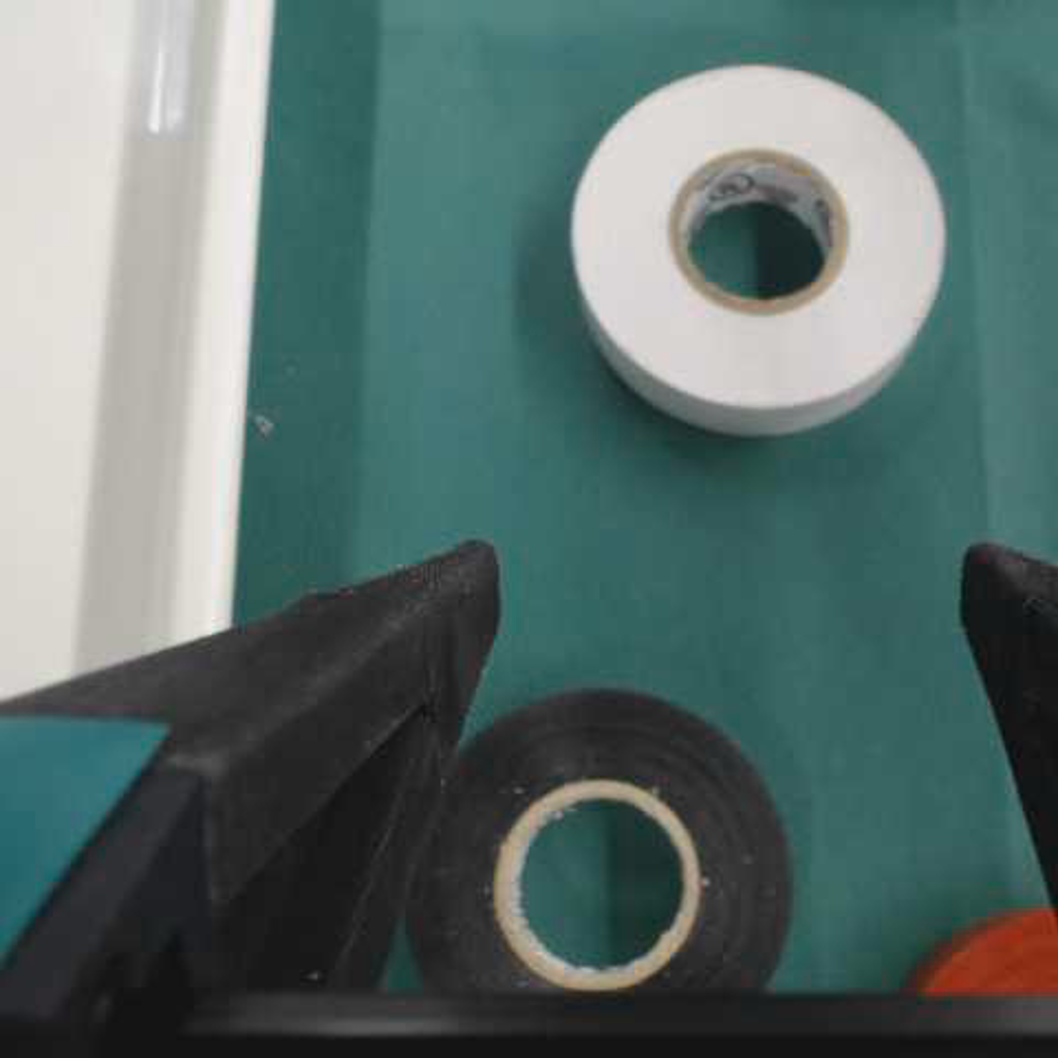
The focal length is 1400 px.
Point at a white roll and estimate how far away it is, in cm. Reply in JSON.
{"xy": [728, 362], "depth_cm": 27.7}
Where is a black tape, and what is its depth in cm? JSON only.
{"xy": [624, 737], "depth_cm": 25.9}
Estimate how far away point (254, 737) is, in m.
0.101
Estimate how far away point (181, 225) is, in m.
0.294
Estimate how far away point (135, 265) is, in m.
0.292
